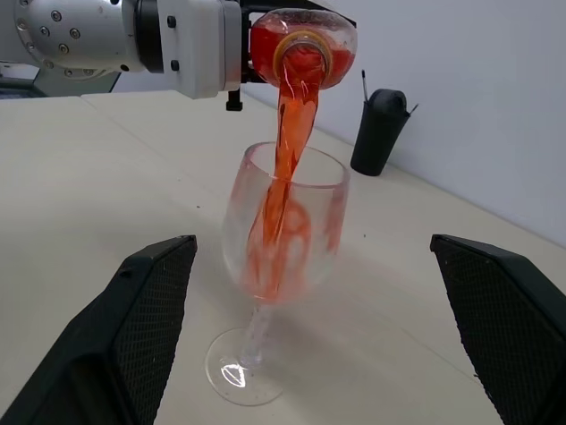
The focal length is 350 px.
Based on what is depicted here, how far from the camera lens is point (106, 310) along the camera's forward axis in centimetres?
6.4

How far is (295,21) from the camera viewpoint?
0.595 feet

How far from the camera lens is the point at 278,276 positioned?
195 mm

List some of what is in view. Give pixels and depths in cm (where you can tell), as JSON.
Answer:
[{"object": "wine glass", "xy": [283, 239]}, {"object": "red-orange drink", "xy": [288, 148], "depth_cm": 19.1}, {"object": "tall black cup", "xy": [383, 129], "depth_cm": 55.9}]

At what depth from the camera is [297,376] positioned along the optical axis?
0.277 meters

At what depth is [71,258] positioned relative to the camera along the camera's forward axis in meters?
0.329

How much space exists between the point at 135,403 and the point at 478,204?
652mm

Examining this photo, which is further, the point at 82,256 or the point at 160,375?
the point at 82,256

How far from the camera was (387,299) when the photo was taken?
376 millimetres

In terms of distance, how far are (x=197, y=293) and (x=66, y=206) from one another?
0.197m

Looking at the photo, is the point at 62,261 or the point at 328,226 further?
the point at 62,261

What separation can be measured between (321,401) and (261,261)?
0.142 m

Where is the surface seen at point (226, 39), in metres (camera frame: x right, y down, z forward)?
(-0.032, -0.099, 0.199)

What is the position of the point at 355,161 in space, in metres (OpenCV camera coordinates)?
(0.127, -0.089, 0.619)

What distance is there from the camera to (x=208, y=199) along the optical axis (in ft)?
1.511

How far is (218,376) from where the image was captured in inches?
10.31

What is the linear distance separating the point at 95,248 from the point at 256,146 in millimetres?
250
